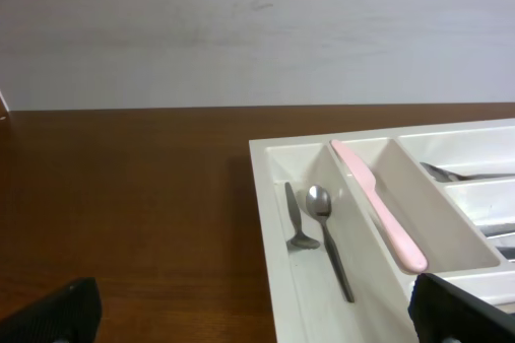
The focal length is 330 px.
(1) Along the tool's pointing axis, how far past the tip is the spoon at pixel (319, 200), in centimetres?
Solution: Around 25.1 centimetres.
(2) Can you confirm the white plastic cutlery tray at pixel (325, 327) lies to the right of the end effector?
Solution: Yep.
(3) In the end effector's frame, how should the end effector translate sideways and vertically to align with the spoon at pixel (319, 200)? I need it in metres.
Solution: Right by 0.068 metres / down by 0.115 metres.
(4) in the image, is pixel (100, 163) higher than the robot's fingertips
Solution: Yep.
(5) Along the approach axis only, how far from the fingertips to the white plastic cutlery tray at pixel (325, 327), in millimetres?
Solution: Around 109 millimetres.
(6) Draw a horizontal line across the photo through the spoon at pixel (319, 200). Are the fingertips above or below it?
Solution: Below.
